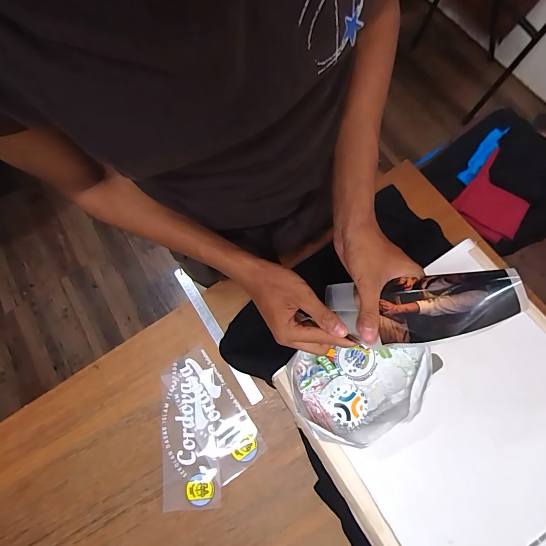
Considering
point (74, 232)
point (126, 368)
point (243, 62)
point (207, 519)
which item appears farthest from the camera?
point (74, 232)

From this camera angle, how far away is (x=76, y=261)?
165.2 centimetres

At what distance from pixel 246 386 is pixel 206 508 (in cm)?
22.6

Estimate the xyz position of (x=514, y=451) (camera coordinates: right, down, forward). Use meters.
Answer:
(0.331, 0.245, 0.446)

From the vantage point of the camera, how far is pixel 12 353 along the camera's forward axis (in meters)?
1.533

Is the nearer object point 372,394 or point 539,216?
point 372,394

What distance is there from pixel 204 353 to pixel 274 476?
270 mm

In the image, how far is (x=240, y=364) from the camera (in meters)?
0.630

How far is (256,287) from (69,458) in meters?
0.592

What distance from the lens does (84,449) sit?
2.120 ft

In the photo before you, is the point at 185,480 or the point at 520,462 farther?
the point at 185,480

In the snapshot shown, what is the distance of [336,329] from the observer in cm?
35.3

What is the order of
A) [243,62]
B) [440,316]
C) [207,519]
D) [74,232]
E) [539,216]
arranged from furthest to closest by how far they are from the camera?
[74,232] > [539,216] > [207,519] > [440,316] > [243,62]

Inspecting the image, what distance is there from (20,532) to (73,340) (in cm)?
102.7

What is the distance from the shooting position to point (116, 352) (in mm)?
696

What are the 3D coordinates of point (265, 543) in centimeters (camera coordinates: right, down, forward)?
(-1.4, 48.5, 58.3)

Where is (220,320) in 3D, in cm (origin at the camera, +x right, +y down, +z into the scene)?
(-11.3, 10.2, 70.0)

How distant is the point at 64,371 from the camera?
1468 millimetres

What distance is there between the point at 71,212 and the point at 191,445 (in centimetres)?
152.2

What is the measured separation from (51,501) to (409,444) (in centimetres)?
66.8

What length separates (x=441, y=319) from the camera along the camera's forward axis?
324 millimetres

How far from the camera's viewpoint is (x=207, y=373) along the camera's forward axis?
2.204 ft

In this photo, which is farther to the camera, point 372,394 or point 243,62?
point 372,394
